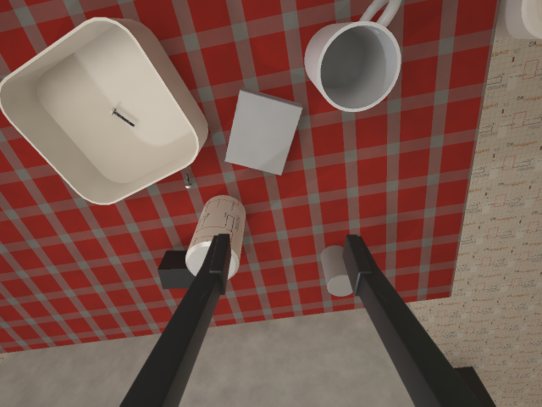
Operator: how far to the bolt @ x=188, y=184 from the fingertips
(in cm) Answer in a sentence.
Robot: I estimate 31.2 cm.
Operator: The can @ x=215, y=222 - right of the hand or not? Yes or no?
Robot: no
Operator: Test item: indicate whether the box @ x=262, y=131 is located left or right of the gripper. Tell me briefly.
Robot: Left!
